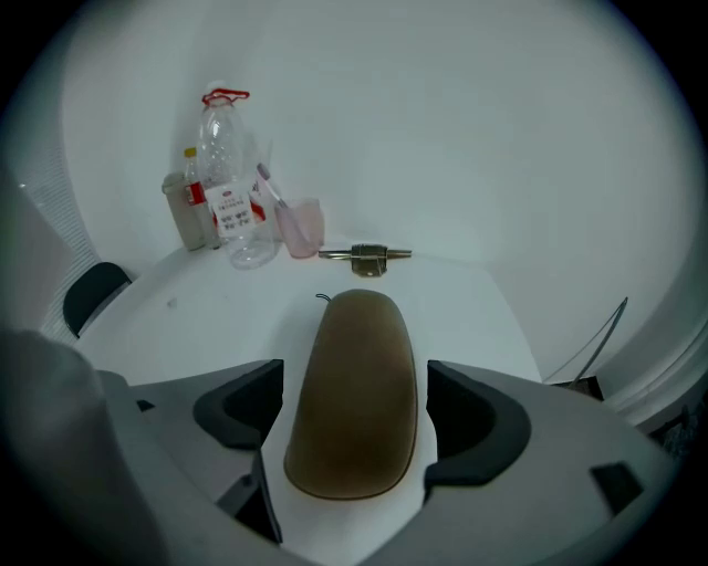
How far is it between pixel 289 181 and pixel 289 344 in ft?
0.953

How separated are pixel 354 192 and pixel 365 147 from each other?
0.268ft

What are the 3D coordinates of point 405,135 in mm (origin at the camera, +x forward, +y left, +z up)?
(213, -83, 232)

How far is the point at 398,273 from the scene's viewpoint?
11.36 inches

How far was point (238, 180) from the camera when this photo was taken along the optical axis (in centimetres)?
24.6

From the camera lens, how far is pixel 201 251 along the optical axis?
368 mm

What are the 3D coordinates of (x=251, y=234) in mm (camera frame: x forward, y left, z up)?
(286, 196, 86)

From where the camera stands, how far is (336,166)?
0.866 ft

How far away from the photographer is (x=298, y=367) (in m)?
0.173

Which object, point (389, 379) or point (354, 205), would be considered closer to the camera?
point (389, 379)

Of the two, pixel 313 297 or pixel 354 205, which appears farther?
pixel 354 205

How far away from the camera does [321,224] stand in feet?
1.050

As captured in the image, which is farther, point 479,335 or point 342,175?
point 342,175

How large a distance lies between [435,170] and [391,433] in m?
0.337

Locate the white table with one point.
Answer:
(199, 322)

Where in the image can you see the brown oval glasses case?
(355,387)

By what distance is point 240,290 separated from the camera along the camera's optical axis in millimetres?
263

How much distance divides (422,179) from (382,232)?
123 mm

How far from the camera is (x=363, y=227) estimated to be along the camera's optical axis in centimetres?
32.2
